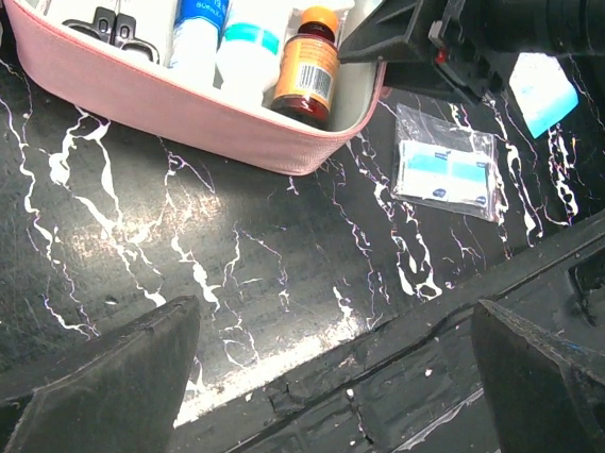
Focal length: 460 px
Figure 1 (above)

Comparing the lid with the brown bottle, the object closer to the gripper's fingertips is the brown bottle.
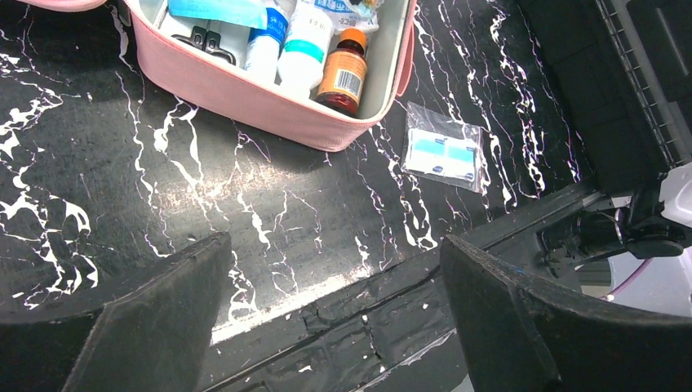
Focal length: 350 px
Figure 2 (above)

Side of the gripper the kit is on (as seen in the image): left
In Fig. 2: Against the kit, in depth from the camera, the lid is farther.
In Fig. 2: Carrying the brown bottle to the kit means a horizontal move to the left in the frame.
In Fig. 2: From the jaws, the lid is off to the right as seen in the photo.
